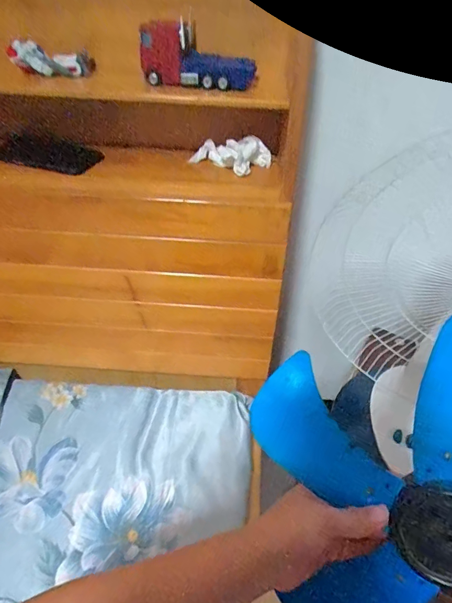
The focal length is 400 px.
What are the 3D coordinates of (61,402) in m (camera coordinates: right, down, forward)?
(-0.319, 0.197, 0.775)

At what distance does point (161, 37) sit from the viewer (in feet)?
1.681

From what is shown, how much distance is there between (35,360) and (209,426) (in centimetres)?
40.0

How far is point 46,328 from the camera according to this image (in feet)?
2.650

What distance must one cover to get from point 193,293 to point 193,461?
0.293m

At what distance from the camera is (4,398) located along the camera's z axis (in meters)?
0.778

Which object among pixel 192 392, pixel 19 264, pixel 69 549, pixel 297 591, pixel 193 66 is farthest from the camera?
pixel 192 392

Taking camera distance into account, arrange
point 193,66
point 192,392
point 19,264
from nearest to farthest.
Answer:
point 193,66 → point 19,264 → point 192,392

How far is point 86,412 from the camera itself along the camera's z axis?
0.768 metres

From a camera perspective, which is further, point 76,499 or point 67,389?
point 67,389

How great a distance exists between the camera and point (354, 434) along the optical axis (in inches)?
25.30

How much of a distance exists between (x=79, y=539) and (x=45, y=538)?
0.185 ft

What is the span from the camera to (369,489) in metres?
0.318

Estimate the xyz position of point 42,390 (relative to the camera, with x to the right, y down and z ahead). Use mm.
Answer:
(-368, 177, 798)

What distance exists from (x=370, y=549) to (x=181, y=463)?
0.416 metres

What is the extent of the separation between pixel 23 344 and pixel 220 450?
45.1cm

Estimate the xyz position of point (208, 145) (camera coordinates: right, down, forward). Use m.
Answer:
(-0.027, -0.238, 0.610)

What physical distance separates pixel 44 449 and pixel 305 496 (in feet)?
1.826

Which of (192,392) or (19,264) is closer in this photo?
(19,264)

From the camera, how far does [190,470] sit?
2.234 ft

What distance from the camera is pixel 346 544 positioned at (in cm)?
33.1

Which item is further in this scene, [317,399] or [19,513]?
[19,513]

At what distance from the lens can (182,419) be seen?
747 mm
